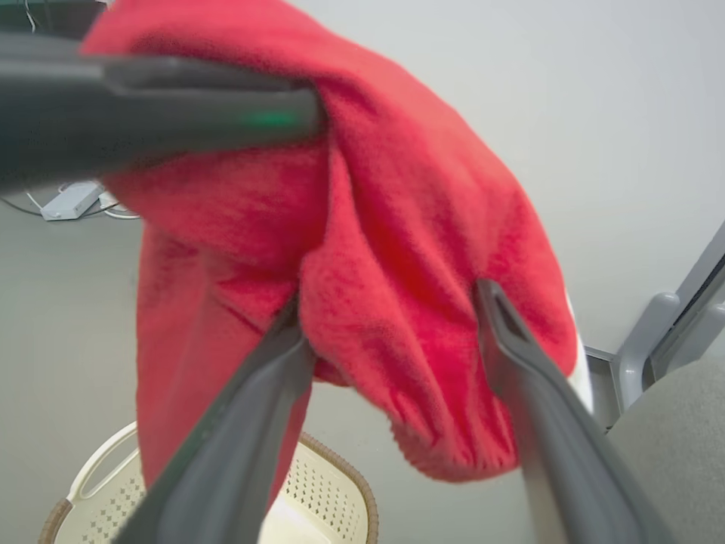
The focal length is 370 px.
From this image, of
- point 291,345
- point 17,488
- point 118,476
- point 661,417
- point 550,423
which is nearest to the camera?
point 550,423

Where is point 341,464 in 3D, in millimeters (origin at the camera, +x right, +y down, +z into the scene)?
(-23, 210, 406)

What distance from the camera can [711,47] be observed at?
0.369 metres

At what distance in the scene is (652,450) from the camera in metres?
0.334

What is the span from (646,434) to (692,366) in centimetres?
9.2

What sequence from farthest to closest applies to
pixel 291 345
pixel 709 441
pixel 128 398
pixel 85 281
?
pixel 85 281 → pixel 128 398 → pixel 709 441 → pixel 291 345

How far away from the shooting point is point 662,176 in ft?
1.513

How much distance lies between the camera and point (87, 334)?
75.0 centimetres

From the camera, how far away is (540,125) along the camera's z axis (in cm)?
49.5

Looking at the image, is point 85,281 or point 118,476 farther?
point 85,281

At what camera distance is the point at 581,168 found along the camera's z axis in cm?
50.1

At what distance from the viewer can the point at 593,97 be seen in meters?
0.450

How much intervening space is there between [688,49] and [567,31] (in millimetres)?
143

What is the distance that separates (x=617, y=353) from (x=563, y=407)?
74.0 centimetres

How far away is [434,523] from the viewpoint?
499 millimetres

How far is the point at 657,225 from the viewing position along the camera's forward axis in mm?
497

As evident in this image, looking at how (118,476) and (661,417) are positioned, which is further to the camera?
(118,476)

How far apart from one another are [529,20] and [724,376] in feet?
1.517

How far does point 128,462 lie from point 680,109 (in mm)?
786

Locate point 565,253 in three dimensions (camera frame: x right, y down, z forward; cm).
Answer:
(33.7, -3.1, 58.2)

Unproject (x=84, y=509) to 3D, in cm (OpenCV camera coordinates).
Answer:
(-28.4, 24.3, 39.1)

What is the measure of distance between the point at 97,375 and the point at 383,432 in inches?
19.92

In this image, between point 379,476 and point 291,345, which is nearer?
point 291,345
